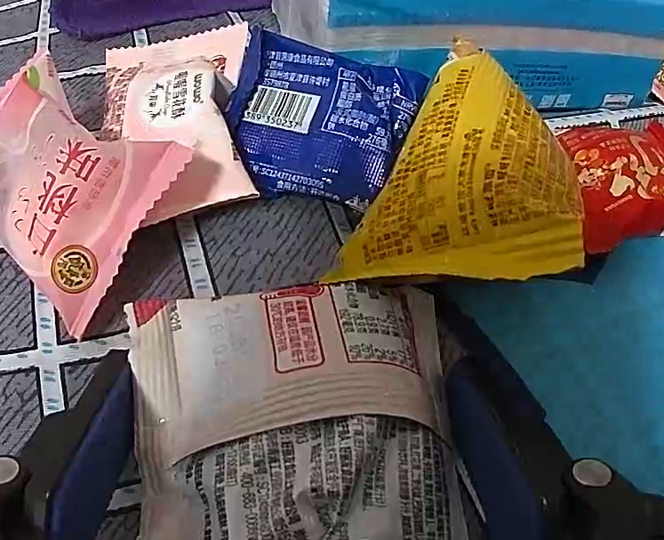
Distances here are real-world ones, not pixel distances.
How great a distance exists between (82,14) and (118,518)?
0.636 ft

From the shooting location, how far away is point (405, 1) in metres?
0.147

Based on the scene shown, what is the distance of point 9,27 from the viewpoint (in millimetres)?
203

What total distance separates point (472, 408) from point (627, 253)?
3.87 inches

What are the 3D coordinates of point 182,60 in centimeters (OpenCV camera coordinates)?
(-4.8, -6.8, 16.5)

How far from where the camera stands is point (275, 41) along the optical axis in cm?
15.7

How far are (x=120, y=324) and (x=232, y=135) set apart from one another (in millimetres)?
63

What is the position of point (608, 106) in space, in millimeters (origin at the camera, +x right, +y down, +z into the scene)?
(121, -68, 208)

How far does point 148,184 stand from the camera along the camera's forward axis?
12.9 centimetres

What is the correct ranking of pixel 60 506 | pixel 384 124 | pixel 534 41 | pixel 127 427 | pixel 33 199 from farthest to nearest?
pixel 534 41
pixel 384 124
pixel 33 199
pixel 127 427
pixel 60 506

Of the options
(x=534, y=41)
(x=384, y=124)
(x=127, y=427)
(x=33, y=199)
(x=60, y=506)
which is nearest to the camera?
(x=60, y=506)

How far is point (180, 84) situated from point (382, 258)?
8.5cm

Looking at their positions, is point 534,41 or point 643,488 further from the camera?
point 534,41

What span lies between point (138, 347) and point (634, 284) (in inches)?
5.62

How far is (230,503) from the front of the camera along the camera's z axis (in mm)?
92

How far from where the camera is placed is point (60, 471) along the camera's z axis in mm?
73

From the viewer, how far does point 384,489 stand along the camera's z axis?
0.096 meters

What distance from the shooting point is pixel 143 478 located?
0.326 feet

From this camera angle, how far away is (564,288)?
0.150 meters

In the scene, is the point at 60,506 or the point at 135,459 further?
the point at 135,459

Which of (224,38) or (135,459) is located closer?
(135,459)

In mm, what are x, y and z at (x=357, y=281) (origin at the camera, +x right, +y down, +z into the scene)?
(6, 3, 120)

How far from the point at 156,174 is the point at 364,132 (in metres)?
0.058
